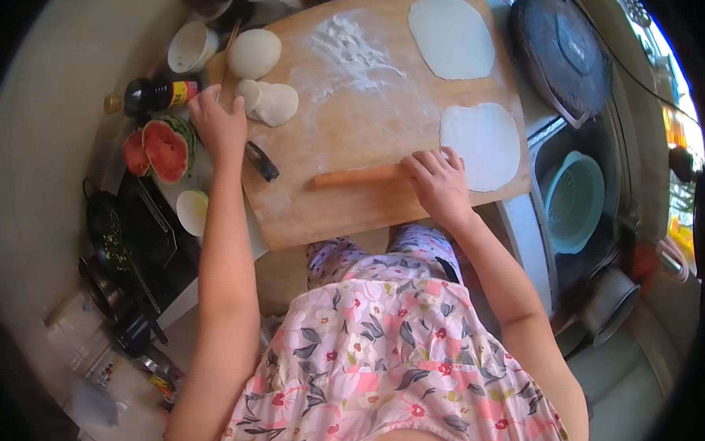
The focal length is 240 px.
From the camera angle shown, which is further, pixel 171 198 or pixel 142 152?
pixel 171 198

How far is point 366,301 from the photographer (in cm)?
27.1

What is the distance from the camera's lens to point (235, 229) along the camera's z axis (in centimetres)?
29.3

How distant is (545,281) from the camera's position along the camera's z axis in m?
0.51

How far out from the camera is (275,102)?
372 mm

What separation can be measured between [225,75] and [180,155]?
0.18 meters

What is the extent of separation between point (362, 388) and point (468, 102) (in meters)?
0.45

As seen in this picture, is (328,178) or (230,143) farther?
(328,178)

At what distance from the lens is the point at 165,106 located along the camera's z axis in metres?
0.33

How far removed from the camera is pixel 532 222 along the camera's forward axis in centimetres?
45.5

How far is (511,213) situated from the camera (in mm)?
458

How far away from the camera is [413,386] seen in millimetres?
174

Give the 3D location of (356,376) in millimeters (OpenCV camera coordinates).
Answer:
(5, 141, 187)

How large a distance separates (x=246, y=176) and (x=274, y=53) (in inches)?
9.93

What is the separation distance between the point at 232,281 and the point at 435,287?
0.26 metres

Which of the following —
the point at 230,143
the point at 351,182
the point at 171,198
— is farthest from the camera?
the point at 171,198

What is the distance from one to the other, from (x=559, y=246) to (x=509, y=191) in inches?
18.01

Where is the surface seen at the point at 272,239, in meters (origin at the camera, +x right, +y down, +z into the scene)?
(-0.167, 0.040, 0.488)

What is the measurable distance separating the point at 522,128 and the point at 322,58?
387 millimetres

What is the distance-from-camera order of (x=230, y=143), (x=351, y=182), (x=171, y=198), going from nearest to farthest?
1. (x=230, y=143)
2. (x=351, y=182)
3. (x=171, y=198)

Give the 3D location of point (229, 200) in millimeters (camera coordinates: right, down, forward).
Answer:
(-161, -26, 289)

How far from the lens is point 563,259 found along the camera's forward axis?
60.0 cm
